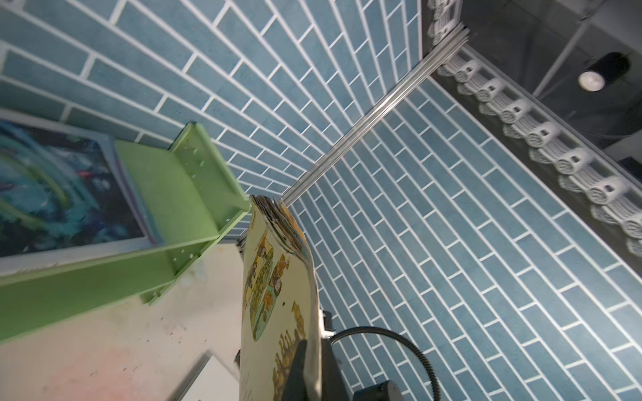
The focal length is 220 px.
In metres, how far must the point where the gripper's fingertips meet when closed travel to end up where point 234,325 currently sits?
0.661

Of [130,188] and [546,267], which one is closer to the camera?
[130,188]

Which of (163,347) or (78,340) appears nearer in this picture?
(78,340)

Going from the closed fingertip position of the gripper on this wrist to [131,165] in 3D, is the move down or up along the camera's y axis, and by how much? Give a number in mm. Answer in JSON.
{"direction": "up", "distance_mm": 125}

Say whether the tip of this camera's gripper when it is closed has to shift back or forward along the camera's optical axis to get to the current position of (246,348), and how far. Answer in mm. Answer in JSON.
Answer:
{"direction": "forward", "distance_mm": 60}

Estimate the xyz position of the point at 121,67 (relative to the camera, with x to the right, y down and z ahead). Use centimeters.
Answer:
(-27.3, -19.8, 32.0)

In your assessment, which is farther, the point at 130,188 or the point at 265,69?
the point at 265,69

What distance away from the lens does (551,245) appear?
0.505 m

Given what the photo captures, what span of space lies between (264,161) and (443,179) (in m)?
0.500

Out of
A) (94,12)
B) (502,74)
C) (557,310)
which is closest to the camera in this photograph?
(94,12)

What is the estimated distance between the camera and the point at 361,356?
68.1cm

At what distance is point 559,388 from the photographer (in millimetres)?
484

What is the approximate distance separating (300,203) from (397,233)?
350 mm

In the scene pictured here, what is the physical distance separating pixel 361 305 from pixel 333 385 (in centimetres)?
68.0

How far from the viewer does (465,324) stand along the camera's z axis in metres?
0.569

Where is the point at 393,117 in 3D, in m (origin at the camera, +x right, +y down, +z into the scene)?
(0.246, -0.281, 0.694)

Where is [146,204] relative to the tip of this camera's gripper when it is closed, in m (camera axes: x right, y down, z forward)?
(-0.250, -0.066, 0.241)

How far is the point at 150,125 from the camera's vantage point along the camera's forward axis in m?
0.402

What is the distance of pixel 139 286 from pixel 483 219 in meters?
0.768

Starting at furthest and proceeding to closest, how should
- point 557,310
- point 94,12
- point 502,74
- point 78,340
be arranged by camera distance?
point 502,74, point 557,310, point 78,340, point 94,12

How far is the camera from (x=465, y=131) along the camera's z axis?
60.1cm

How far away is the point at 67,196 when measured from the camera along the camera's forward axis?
0.852 ft

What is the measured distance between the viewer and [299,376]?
0.234ft

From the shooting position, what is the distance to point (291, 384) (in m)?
0.068

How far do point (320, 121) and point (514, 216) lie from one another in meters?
0.532

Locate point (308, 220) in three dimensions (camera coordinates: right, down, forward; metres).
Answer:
(-0.020, 0.021, 0.805)

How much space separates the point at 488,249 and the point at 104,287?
0.799 meters
